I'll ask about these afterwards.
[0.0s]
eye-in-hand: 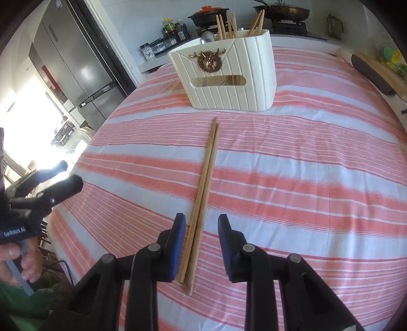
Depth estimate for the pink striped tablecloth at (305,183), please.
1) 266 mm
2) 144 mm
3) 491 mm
2)
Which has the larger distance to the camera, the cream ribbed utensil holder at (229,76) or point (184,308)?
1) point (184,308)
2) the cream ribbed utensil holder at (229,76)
2)
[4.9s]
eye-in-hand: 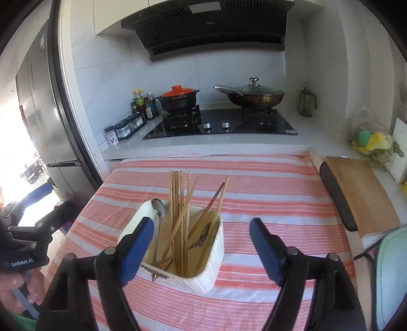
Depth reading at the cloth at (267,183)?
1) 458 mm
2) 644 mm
1)
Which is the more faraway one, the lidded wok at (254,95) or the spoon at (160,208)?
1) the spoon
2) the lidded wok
2)
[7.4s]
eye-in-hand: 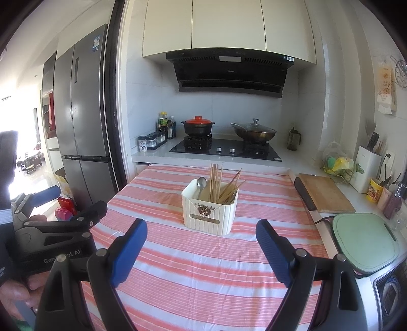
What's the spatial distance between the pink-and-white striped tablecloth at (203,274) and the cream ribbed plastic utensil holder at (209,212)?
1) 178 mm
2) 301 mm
1)
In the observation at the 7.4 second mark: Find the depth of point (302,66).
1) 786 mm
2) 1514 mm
1)
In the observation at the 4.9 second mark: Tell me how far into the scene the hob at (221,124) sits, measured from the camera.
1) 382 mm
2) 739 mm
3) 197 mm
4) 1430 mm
2)
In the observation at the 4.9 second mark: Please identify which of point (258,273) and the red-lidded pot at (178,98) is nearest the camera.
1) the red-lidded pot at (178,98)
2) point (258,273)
2)
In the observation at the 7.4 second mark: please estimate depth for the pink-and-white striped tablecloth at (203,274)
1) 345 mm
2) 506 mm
1)
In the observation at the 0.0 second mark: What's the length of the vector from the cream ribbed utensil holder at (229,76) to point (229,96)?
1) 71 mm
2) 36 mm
2)
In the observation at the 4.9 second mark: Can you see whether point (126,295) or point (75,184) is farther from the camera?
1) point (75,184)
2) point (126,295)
1)
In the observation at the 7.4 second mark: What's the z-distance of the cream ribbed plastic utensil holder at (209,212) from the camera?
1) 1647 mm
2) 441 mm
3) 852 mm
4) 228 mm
2)
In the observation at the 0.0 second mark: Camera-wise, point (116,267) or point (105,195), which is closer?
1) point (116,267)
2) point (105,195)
1)
